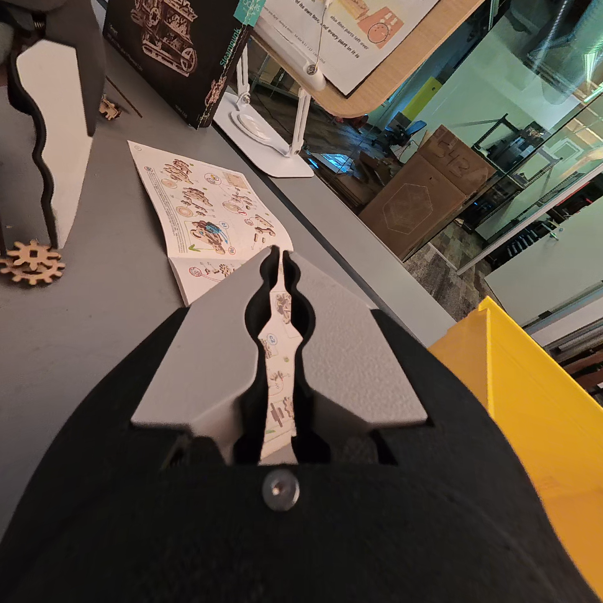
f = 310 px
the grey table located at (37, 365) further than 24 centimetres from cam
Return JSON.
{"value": false}
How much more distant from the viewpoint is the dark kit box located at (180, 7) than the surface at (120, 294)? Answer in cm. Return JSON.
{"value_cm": 12.4}
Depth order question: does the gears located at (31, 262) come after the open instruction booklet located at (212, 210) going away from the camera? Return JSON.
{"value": false}
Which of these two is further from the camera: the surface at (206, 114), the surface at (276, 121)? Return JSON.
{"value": "surface at (276, 121)"}
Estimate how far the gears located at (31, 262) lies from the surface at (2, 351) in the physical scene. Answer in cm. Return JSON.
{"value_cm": 4.9}
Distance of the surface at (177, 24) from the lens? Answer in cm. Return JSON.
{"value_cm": 32.5}
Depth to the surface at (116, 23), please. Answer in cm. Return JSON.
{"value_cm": 36.1}
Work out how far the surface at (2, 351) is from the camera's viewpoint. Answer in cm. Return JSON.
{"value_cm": 13.9}
